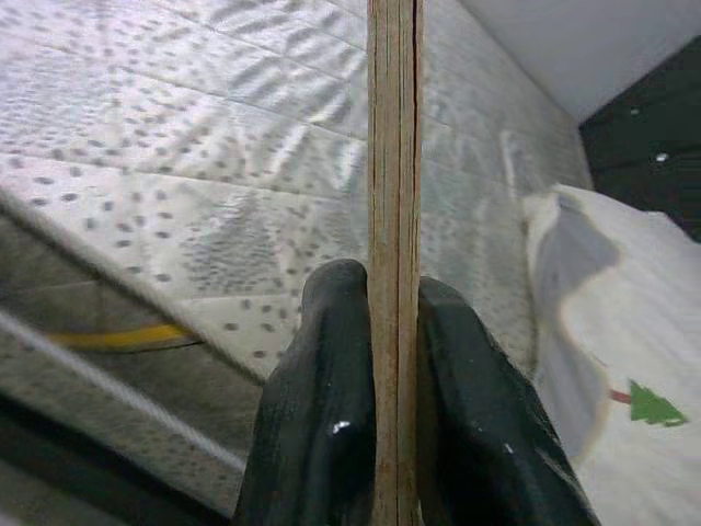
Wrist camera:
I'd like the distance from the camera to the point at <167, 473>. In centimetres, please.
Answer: 37 cm.
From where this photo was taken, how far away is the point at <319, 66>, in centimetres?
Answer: I'd say 55 cm.
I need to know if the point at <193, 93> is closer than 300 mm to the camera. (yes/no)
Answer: no
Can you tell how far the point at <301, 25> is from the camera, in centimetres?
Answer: I'd estimate 58 cm.
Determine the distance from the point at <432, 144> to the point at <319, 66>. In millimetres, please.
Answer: roughly 200 mm
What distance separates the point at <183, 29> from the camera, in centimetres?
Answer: I'd estimate 42 cm.
